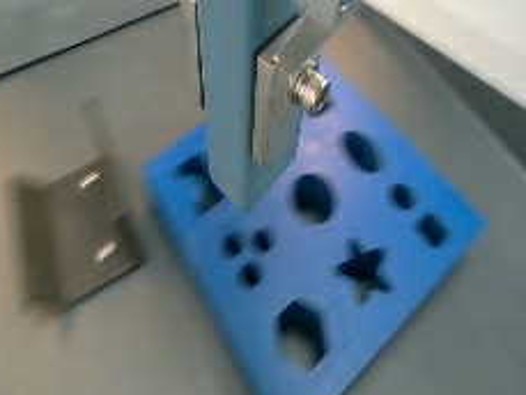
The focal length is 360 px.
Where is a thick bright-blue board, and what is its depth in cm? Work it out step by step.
Pixel: (359, 230)
Edge pixels: (212, 313), (400, 133)
Size in pixels = √((400 − 212)² + (313 − 133)²) = 260 px
Physical size ≈ 23.1 cm
Distance = focal length × physical size ÷ size in pixels = 360 × 23.1 ÷ 260 = 32.0 cm
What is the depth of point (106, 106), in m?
0.469
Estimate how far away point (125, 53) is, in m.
0.513
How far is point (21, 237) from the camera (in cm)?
35.1
